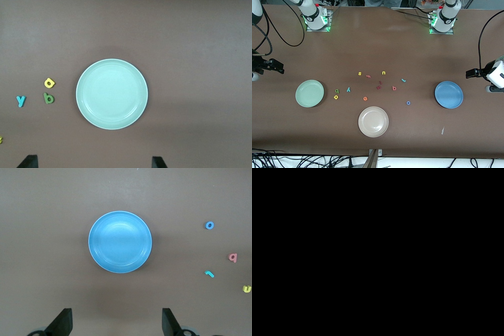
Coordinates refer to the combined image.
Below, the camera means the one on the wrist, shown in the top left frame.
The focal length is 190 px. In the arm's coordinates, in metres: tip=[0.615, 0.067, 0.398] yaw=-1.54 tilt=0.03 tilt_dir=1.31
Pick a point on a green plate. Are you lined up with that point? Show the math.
Green plate: pixel (112, 93)
Where the gripper would land: (108, 95)
Error right in the image ≈ 0.011 m
Error up in the image ≈ 0.006 m
Image right, in the arm's axes = (cos(yaw), sin(yaw)) = (cos(-1.54), sin(-1.54)) = (0.031, -1.000)
Image up, in the arm's axes = (-sin(yaw), cos(yaw)) = (1.000, 0.031)
Move = error right × image right + error up × image up = 0.011 × (0.031, -1.000) + 0.006 × (1.000, 0.031) = (0.006, -0.011) m
Goal = tip + move = (0.615, 0.067) + (0.006, -0.011) = (0.621, 0.056) m
Length of the move = √(0.006² + (-0.011)²) = 0.013 m
Lined up (within 0.02 m)? 0.013 < 0.02, so yes
